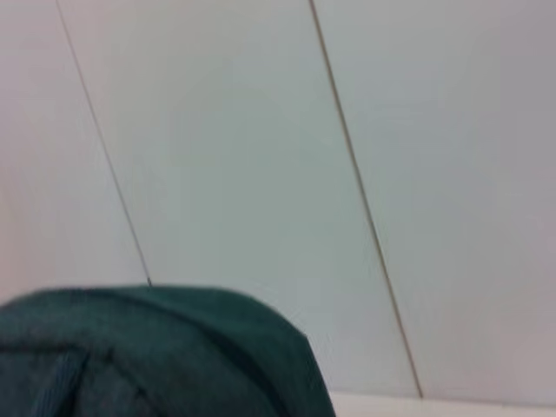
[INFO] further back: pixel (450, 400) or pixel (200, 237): pixel (200, 237)
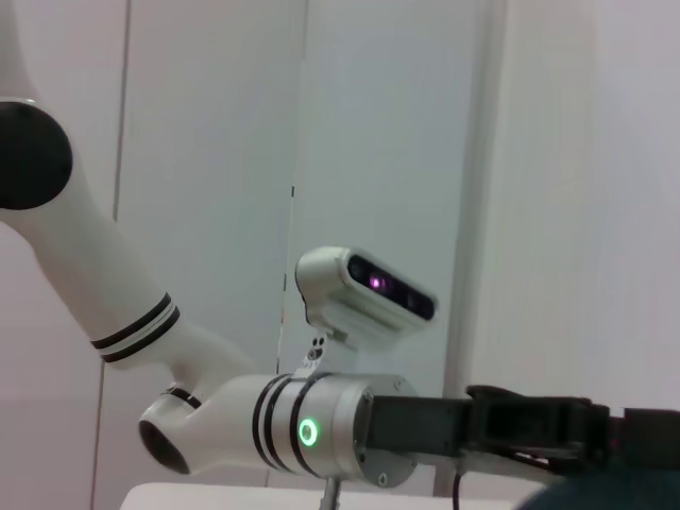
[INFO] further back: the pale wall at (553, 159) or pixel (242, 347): pixel (242, 347)
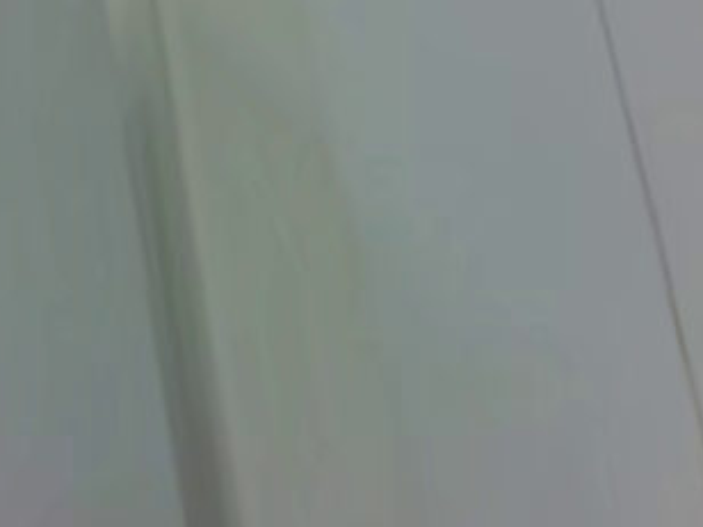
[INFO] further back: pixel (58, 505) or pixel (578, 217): pixel (58, 505)
